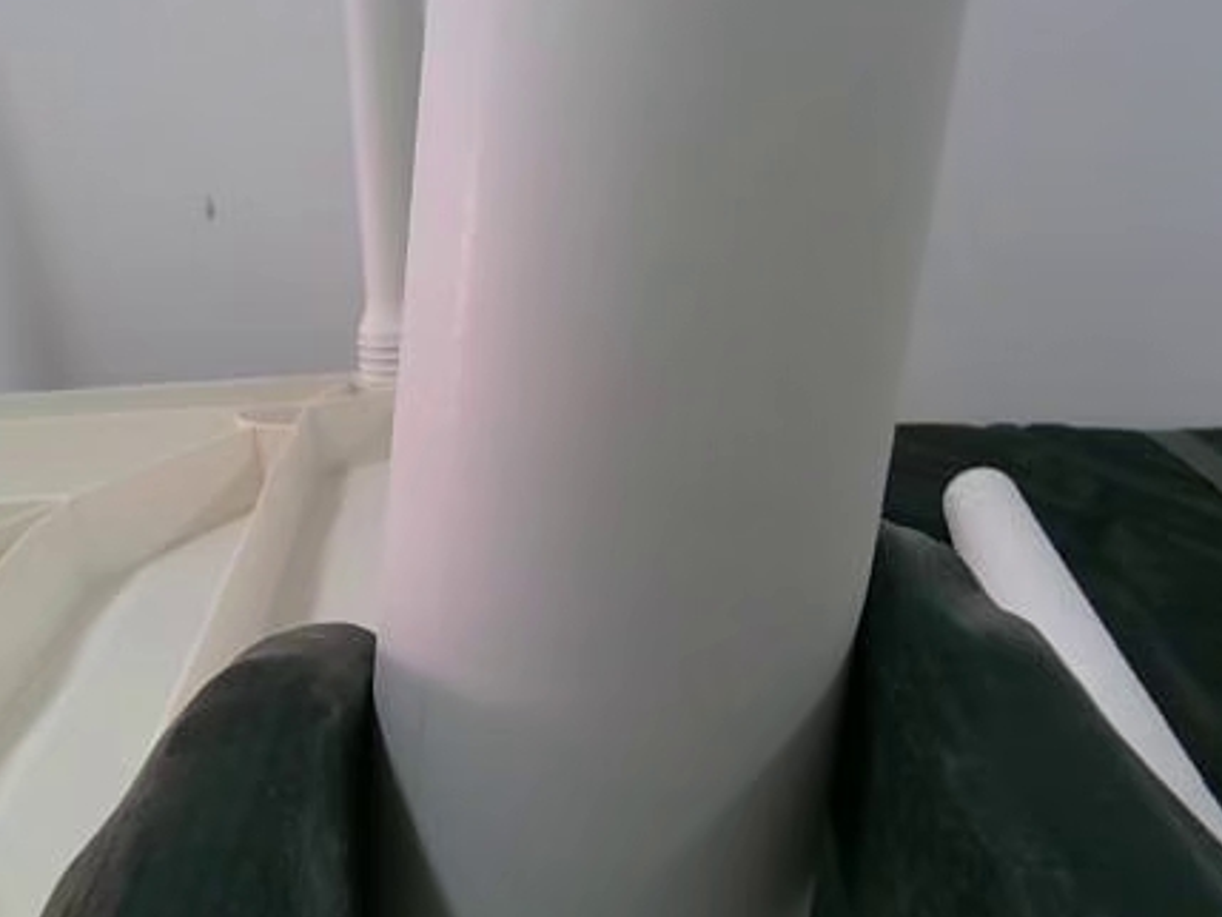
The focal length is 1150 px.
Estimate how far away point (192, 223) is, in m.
0.662
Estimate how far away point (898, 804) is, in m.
0.070
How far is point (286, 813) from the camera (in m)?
0.065
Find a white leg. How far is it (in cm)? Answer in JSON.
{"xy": [690, 69], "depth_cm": 6.5}
